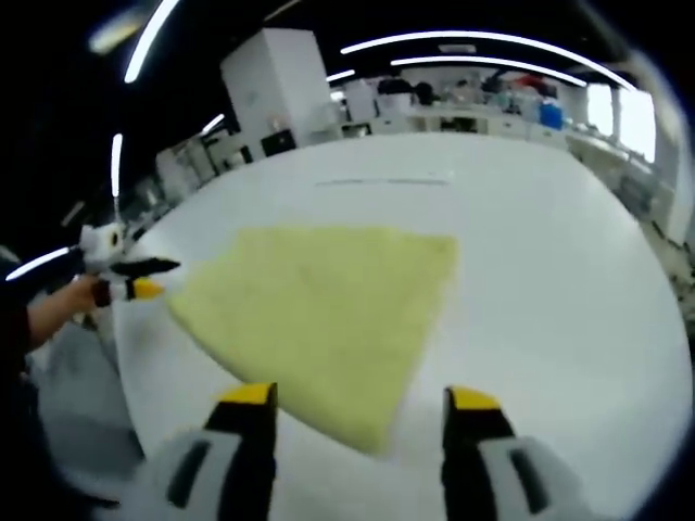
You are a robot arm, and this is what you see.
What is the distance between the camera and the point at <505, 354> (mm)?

132 millimetres

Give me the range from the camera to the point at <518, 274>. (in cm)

17.8 centimetres

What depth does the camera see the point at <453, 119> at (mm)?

3483 millimetres

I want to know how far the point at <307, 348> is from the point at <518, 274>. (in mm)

204 millimetres

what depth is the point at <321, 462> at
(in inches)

4.3 inches

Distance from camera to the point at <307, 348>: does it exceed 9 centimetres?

yes

